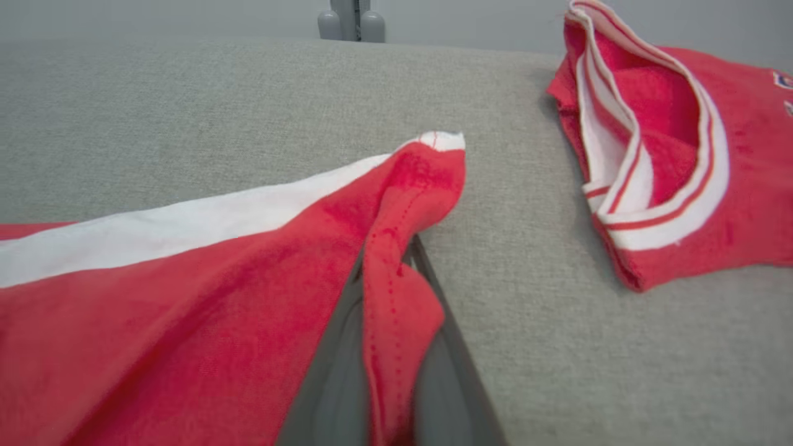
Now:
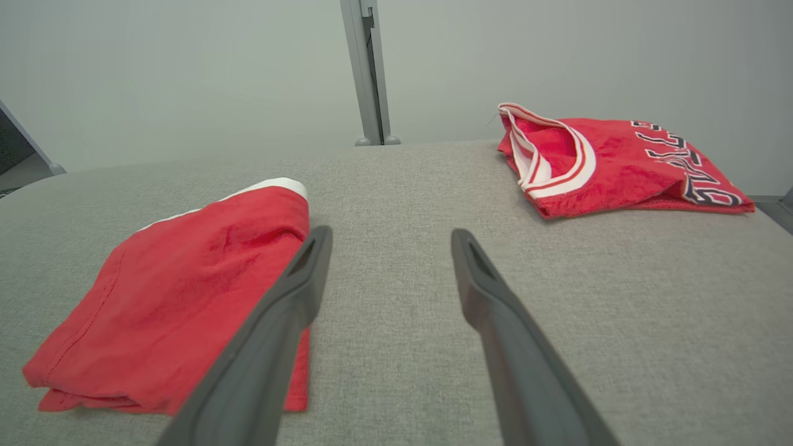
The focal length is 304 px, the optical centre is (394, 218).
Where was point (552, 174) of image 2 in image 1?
[655, 190]
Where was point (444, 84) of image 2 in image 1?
out of view
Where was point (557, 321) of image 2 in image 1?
out of view
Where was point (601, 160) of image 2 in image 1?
[736, 162]
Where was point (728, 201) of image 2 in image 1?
out of view
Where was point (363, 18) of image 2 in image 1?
out of view
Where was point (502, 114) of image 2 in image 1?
[569, 18]
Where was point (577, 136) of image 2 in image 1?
[705, 102]
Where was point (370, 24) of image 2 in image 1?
out of view
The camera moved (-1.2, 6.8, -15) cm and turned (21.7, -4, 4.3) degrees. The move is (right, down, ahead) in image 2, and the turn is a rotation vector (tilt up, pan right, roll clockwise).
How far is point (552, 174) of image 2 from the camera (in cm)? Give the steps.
Match in image 1: (655, 190)
Lens distortion: too large to triangulate
Depth ≈ 28.0 cm
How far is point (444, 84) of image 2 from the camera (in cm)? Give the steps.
Match in image 1: out of view, so can't triangulate
Depth ≈ 62.7 cm
